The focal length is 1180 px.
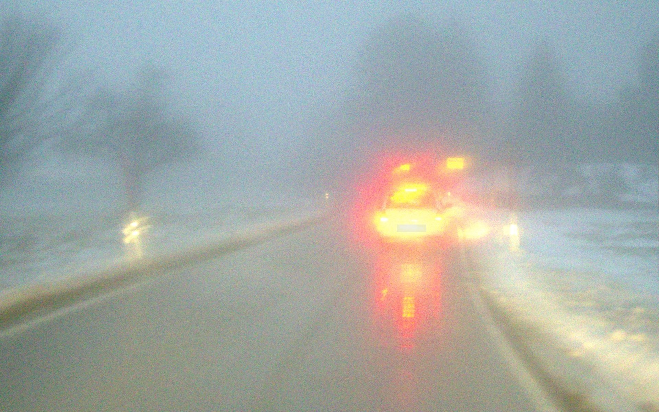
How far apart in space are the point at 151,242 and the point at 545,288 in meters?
8.21

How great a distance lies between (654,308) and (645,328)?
2335 millimetres

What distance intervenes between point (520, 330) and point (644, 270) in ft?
23.8

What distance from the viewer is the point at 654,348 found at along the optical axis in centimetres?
1044

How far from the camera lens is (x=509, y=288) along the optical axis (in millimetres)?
17305

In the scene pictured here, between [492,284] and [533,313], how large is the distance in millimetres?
3764

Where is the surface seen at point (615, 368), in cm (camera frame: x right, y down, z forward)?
(249, 143, 1015)

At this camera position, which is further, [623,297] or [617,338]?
[623,297]

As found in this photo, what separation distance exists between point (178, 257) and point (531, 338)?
11580mm

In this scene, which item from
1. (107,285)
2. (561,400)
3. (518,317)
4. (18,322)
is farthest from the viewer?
(107,285)

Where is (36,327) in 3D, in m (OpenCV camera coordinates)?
(-3.07, 1.32, 12.40)

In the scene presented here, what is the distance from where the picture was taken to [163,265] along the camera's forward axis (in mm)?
21120

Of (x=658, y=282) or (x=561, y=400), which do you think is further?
(x=658, y=282)

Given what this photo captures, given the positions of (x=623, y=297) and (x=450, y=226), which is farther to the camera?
(x=450, y=226)

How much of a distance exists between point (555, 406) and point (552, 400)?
0.20 m

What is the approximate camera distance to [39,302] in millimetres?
14311

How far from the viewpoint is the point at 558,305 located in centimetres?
1419

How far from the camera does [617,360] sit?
34.3 ft

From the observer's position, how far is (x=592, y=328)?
12100 mm

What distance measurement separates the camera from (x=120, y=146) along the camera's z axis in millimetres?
20952

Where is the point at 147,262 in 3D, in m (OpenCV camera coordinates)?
(-3.19, 1.06, 20.88)

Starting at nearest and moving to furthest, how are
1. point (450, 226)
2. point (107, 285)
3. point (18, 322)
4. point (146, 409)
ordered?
point (146, 409) < point (18, 322) < point (107, 285) < point (450, 226)

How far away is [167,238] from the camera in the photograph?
832 inches
